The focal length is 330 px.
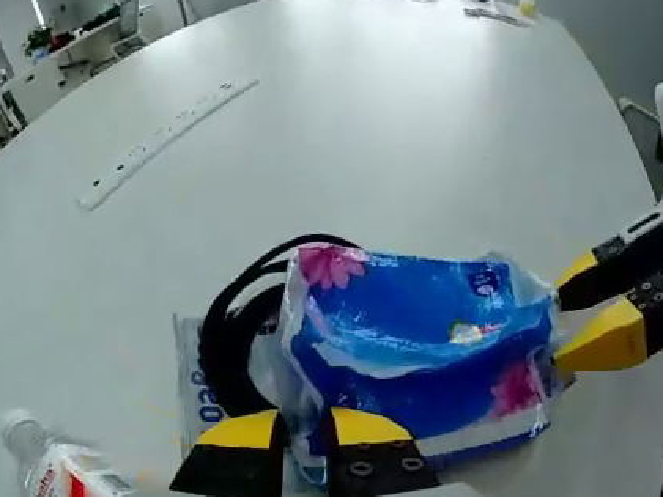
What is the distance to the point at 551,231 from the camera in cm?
23.4

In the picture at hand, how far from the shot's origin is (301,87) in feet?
1.30

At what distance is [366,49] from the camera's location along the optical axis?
496 mm

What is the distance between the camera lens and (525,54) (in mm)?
550

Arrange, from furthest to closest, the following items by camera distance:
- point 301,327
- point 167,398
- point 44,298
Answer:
point 44,298, point 167,398, point 301,327

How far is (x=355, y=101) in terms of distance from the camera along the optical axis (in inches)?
14.39

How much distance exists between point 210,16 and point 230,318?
5.136 ft

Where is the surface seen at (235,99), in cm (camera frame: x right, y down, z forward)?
(-12.1, -19.5, 38.7)

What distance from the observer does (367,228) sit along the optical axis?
0.24 meters

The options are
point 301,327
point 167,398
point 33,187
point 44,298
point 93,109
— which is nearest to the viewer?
point 301,327

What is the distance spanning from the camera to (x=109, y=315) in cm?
20.1

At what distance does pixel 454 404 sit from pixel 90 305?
25.6 centimetres

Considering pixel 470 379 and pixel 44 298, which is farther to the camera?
pixel 44 298

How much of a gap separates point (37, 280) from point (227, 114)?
285 mm

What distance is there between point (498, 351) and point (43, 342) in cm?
31.4

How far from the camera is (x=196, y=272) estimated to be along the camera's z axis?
0.726 feet

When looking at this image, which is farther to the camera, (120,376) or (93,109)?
(93,109)

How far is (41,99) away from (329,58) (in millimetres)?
2896

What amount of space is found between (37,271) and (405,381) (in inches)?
13.22

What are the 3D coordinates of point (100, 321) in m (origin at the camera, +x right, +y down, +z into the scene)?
(-0.170, 0.053, 0.197)

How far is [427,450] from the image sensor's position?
119 mm

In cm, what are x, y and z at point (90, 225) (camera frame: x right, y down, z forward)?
(-23.3, -2.5, 26.1)

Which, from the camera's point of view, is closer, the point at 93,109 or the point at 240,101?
the point at 240,101
